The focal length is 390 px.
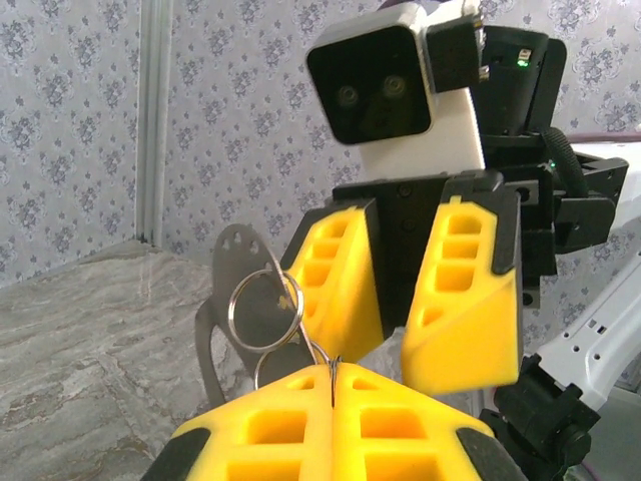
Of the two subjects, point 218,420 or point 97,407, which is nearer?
point 218,420

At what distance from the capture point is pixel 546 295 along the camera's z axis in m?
0.68

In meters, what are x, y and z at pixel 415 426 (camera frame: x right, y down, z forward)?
(0.016, 0.033, 0.069)

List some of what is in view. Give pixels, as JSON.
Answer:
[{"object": "keyring", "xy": [335, 363]}]

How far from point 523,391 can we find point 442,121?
360mm

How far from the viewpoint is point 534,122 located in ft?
0.71

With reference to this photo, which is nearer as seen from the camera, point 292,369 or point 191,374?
point 292,369

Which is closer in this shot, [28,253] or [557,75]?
[557,75]

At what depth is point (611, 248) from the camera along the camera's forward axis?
63.1 cm

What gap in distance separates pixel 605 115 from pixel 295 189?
531mm

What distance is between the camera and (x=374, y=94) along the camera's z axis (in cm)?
14.8

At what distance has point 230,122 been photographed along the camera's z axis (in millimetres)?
785

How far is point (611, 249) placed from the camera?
0.63 meters

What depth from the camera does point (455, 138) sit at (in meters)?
0.15

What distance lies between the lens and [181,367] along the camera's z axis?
0.52 metres

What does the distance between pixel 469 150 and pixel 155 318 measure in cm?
57.7

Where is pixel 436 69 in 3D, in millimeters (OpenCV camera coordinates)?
(39, -60, 137)

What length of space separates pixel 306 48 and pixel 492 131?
0.58m
